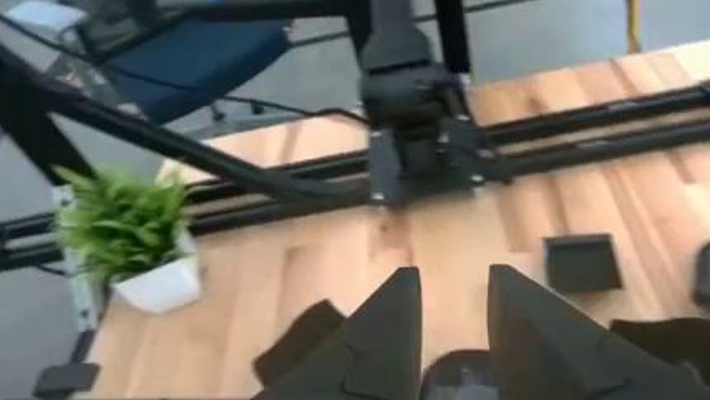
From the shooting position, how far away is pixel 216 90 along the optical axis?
159.1cm

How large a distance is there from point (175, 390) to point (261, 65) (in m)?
1.287

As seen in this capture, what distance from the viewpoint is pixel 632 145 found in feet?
1.779

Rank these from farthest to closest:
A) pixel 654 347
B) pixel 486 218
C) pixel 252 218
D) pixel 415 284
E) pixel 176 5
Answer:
pixel 176 5, pixel 252 218, pixel 486 218, pixel 654 347, pixel 415 284

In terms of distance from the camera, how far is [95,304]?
58.4 centimetres

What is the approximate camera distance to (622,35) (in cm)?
211.7

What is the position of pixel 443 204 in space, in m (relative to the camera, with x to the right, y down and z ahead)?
(0.096, 0.005, 0.569)

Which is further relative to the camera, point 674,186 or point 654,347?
point 674,186

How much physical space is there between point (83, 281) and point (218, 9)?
56.2 cm

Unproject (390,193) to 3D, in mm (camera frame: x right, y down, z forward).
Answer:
(39, -7, 570)

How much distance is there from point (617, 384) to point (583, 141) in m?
0.548

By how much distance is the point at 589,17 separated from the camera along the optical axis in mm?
2271

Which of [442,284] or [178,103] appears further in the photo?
[178,103]

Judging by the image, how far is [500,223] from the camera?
53.1 cm

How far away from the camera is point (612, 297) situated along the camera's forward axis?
443mm

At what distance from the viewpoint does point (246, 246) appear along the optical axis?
60.2cm

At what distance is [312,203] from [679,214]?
1.222ft

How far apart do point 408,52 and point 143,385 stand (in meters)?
0.393

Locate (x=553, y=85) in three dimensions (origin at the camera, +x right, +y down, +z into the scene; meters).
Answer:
(0.250, -0.144, 0.656)

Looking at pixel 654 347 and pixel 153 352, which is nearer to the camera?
pixel 654 347

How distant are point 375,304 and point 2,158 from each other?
297.2 cm

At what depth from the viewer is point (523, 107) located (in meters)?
0.641

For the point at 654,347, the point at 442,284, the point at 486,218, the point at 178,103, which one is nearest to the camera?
the point at 654,347
